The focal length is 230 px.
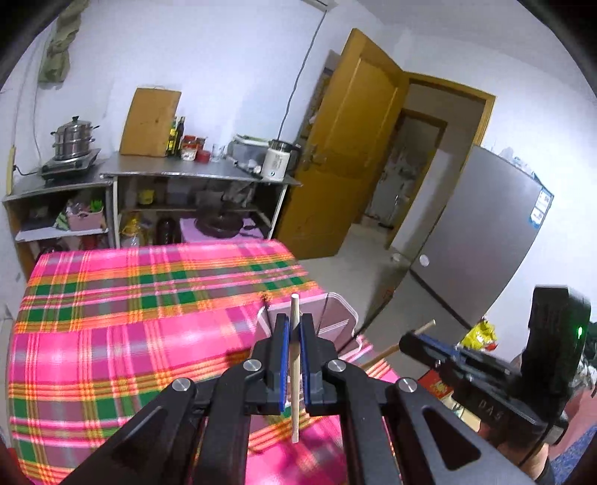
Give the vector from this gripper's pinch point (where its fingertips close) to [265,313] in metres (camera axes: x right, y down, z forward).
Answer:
(-0.041, 0.034, 0.168)

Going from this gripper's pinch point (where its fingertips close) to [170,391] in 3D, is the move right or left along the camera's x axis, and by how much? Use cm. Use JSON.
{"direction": "left", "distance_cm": 4.1}

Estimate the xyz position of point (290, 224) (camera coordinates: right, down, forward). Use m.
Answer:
(-0.041, -0.279, 1.713)

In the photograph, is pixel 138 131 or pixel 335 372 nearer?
pixel 335 372

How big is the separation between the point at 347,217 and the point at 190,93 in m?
1.683

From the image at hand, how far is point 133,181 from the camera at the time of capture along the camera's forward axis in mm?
1073

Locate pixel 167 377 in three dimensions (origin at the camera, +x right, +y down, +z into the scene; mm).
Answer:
(-199, 180, 282)

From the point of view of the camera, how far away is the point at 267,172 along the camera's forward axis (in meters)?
1.280

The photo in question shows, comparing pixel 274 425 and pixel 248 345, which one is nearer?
pixel 274 425

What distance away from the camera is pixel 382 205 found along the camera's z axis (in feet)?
12.024

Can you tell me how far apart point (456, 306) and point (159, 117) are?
195.5 centimetres

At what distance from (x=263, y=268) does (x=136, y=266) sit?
1.080ft

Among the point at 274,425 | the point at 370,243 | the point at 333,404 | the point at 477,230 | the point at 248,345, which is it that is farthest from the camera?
the point at 370,243

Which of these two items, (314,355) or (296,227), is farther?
(296,227)

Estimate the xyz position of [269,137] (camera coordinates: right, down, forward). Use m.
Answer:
(-0.200, -0.937, 1.558)

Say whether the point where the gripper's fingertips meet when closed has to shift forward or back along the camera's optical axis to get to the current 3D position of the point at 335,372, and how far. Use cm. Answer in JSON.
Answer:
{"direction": "back", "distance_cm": 5.7}

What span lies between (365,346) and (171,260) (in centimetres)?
49.7

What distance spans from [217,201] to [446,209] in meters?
1.412

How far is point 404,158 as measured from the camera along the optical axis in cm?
328.6

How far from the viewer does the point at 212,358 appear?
342mm

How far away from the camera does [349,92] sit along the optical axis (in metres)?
1.232

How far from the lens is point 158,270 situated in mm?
461

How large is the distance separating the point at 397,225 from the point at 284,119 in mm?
2155

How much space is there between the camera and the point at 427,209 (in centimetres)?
254.9

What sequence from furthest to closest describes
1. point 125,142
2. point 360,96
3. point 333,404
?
point 360,96 > point 125,142 > point 333,404

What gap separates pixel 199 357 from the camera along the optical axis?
0.335m

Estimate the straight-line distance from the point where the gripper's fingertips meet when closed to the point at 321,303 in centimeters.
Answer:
23.6
